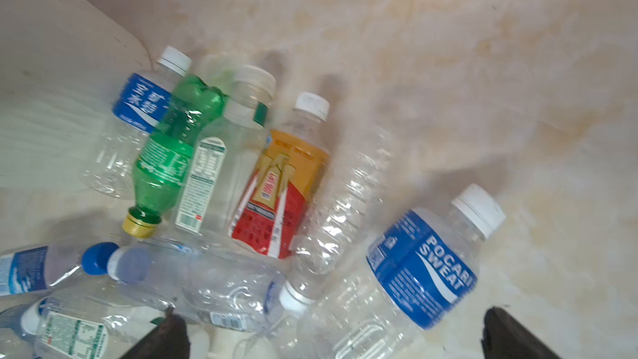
[INFO] the blue label at x=426, y=278 L/R: right
[INFO] the green bottle at x=198, y=101 distance (gripper tips) (inches): 10.3
[INFO] axial distance tip to the Pocari Sweat bottle at x=399, y=292 (inches): 2.8
